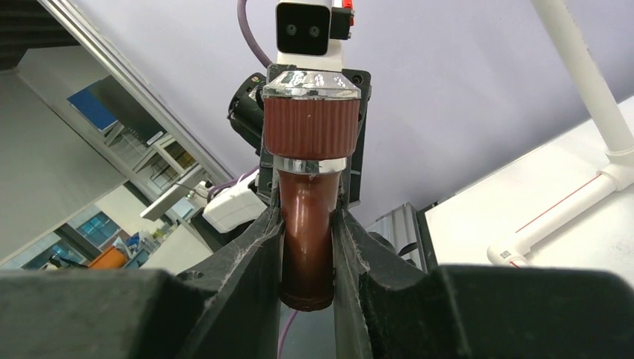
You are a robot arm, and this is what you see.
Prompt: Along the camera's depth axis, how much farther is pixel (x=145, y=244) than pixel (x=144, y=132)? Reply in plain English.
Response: The difference in camera distance, pixel (x=145, y=244) minus pixel (x=144, y=132), is 1.809 m.

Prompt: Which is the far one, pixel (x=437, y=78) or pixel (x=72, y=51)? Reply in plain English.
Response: Between pixel (x=437, y=78) and pixel (x=72, y=51), the more distant from the lens is pixel (x=72, y=51).

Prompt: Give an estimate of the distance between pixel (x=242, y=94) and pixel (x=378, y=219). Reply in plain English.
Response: The vector from pixel (x=242, y=94) to pixel (x=378, y=219) has a length of 0.526 m.

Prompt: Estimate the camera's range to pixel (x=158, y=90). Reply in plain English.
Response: In this image, the depth of pixel (x=158, y=90) is roughly 0.690 m.

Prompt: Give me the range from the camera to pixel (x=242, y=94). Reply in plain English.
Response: The camera sees pixel (x=242, y=94) at a depth of 0.318 m.

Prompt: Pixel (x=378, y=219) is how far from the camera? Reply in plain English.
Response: Pixel (x=378, y=219) appears at a camera distance of 0.760 m.

